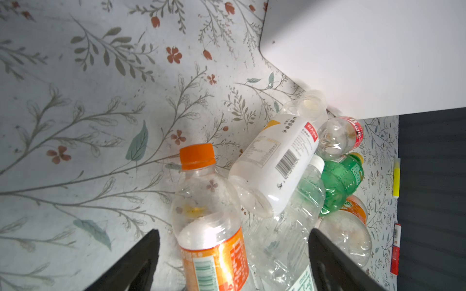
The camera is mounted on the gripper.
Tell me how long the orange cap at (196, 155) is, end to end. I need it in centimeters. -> 2.9
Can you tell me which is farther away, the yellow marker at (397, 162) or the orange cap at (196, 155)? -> yellow marker
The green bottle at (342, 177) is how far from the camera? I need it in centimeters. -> 25.0
